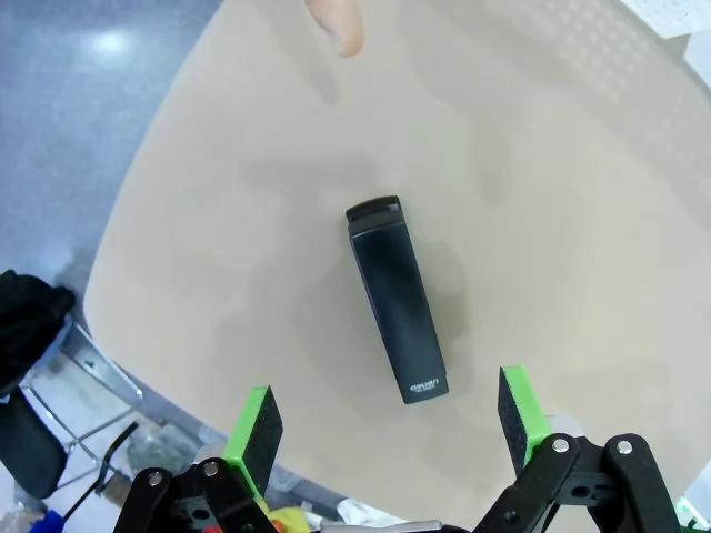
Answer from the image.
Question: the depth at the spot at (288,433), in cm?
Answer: roughly 27.5 centimetres

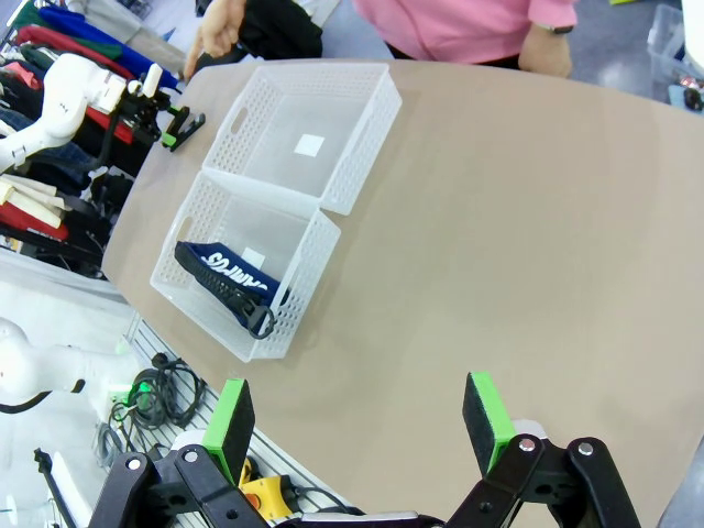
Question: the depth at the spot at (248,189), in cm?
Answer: roughly 59.4 centimetres

